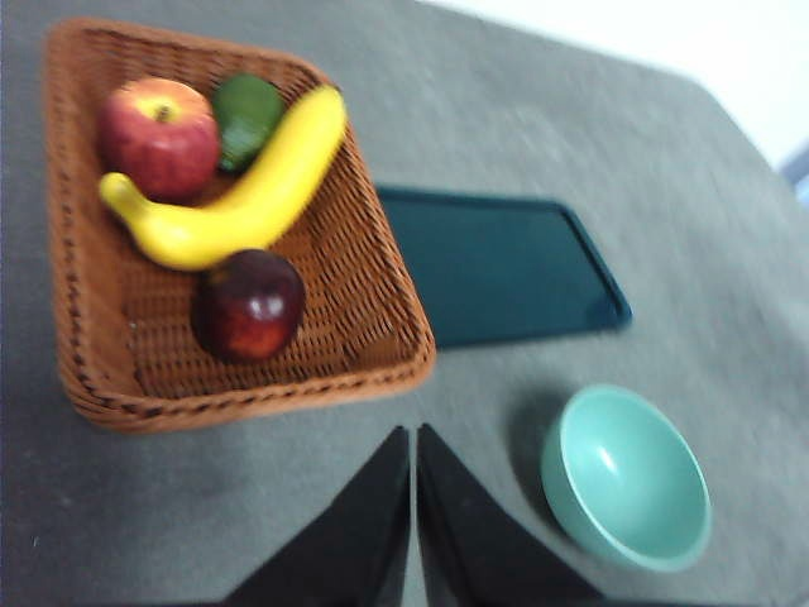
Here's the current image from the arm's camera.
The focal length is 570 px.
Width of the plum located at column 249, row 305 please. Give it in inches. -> About 2.4 in.
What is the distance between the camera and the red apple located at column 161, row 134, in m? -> Estimated at 0.332 m.
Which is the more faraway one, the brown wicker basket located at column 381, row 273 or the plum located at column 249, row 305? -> The brown wicker basket sits farther back.
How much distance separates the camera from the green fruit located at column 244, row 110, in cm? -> About 39.1 cm from the camera.
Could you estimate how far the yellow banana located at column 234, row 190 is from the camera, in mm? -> Its depth is about 372 mm.
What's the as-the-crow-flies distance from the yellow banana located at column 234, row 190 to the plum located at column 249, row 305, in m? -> 0.102 m
